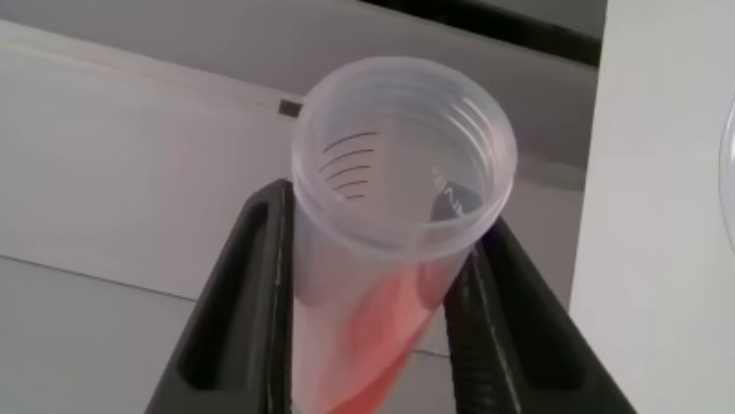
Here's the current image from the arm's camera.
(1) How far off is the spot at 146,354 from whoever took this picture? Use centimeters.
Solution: 102.1
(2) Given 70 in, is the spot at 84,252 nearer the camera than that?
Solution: Yes
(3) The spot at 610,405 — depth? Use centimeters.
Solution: 7.9
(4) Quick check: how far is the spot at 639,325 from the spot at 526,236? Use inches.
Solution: 27.9
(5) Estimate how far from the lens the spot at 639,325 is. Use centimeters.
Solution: 28.8
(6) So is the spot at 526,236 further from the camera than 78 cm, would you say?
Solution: Yes
